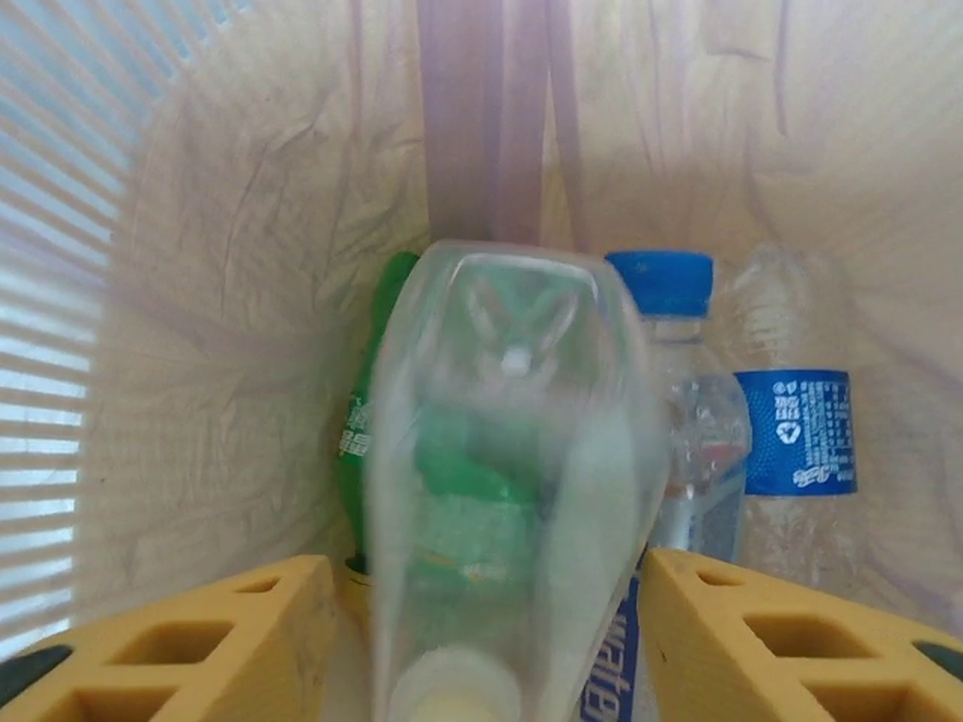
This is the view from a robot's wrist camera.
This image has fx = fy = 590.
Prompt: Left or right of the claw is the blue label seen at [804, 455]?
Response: right

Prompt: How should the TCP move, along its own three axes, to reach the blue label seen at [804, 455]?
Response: right 10.2cm, down 3.6cm, forward 8.9cm

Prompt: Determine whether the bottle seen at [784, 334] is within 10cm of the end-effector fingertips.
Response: no

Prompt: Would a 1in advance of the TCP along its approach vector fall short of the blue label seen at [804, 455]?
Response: yes

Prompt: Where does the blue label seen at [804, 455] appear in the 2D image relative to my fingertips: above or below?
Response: above

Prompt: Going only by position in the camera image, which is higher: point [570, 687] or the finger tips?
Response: the finger tips

